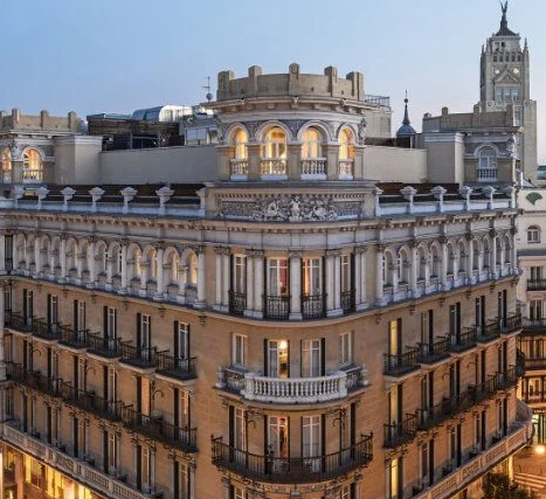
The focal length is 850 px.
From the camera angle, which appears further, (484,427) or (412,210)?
(484,427)

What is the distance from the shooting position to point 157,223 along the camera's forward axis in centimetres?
4379

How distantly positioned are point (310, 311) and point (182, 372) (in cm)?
799

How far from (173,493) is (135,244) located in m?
13.3

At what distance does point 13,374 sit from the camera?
2209 inches

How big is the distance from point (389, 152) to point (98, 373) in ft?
75.4

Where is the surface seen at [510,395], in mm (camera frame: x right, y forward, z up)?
(15983, 56703, -9870)

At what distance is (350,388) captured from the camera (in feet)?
129

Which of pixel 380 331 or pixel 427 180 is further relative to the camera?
pixel 427 180

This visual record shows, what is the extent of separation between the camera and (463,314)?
167 feet

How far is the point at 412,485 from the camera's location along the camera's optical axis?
149 feet

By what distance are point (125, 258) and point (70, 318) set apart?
287 inches

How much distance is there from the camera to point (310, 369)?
38.7 metres

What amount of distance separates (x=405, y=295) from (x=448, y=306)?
18.6 ft

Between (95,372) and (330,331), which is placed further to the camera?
(95,372)

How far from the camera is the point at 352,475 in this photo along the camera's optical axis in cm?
3899

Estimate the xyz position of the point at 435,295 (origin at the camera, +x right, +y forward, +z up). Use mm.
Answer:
(8944, 46820, -2550)

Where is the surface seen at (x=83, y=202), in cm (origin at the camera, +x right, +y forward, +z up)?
(-1125, 5110, 271)

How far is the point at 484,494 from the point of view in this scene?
53846 mm

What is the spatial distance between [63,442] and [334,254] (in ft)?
76.9

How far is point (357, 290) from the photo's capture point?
1592 inches

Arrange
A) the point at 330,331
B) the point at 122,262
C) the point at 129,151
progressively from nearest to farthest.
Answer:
the point at 330,331 < the point at 122,262 < the point at 129,151

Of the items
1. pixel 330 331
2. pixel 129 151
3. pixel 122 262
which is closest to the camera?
pixel 330 331
